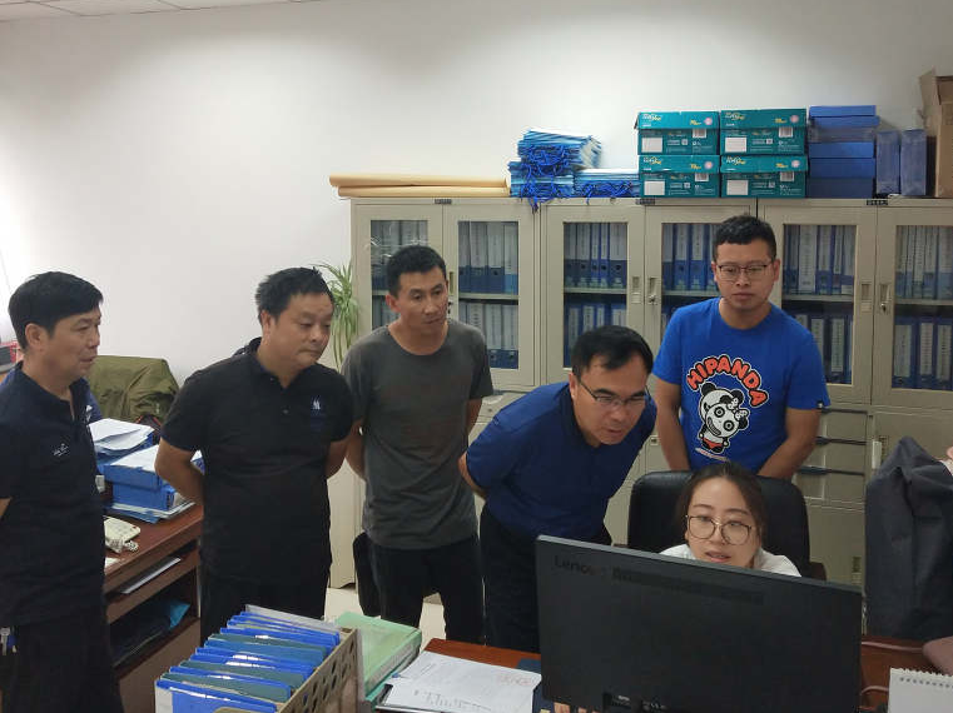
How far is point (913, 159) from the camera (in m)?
4.02
